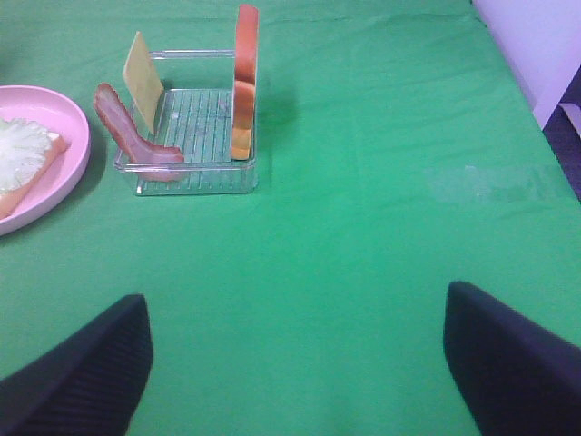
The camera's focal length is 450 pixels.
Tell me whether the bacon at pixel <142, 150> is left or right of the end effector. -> left
